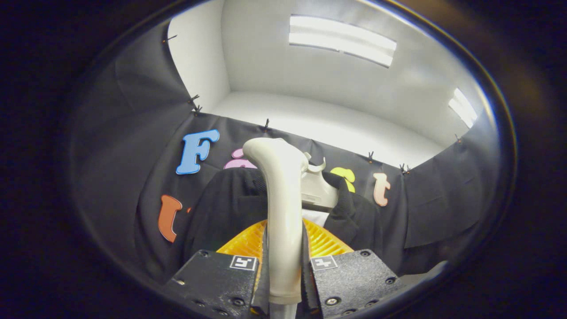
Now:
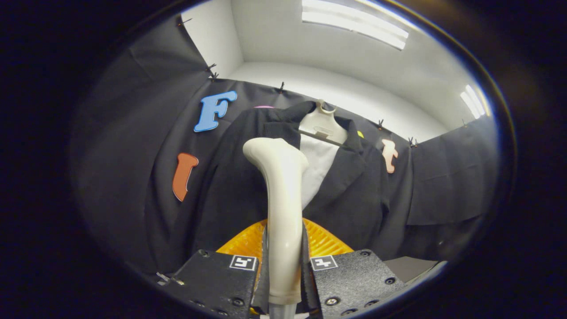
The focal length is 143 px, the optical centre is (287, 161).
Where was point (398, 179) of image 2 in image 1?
[392, 209]
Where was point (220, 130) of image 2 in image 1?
[202, 176]
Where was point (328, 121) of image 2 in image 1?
[315, 183]
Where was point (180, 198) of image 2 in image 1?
[168, 238]
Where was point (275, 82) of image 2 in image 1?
[260, 118]
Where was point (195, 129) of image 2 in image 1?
[177, 171]
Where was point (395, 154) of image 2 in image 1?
[387, 186]
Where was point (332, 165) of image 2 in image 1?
hidden
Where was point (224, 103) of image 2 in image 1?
[206, 143]
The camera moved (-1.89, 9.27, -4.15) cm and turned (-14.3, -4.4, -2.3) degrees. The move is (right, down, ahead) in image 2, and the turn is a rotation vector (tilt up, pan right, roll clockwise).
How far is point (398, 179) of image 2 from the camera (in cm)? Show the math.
In image 1: (392, 209)
Lens distortion: too large to triangulate
Depth ≈ 80.6 cm
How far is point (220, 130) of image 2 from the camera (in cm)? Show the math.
In image 1: (202, 176)
Lens distortion: too large to triangulate
Depth ≈ 72.2 cm
